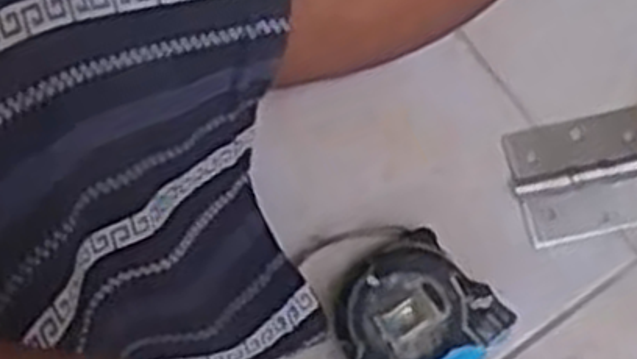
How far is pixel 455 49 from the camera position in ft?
2.08

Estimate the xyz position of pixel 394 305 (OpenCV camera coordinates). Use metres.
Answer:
(0.035, 0.059, 0.575)

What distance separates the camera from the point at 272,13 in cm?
50.2

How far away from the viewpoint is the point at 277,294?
1.883 feet

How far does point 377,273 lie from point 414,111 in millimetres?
96

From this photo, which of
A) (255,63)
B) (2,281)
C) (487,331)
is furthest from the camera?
(487,331)

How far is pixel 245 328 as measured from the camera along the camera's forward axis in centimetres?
55.8

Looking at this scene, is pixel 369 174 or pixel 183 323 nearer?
pixel 183 323

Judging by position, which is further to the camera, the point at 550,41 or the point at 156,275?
the point at 550,41

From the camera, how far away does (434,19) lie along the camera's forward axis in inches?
22.99

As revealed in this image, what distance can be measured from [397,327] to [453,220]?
0.250 feet

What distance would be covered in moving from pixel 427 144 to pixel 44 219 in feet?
0.77

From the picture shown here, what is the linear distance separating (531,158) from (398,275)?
0.10 metres

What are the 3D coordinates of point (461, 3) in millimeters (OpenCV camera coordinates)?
(69, -85, 586)

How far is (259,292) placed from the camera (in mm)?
565

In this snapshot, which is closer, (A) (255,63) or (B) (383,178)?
(A) (255,63)

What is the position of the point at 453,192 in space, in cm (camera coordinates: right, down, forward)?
(6.9, 0.7, 62.3)

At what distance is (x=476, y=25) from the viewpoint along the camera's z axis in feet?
2.10

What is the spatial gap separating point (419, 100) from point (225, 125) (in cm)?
13.8

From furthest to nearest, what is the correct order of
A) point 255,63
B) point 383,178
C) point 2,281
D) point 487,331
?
point 383,178
point 487,331
point 255,63
point 2,281

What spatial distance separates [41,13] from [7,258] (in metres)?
0.09

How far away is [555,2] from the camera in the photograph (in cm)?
64.7

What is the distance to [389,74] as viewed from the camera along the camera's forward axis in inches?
24.88
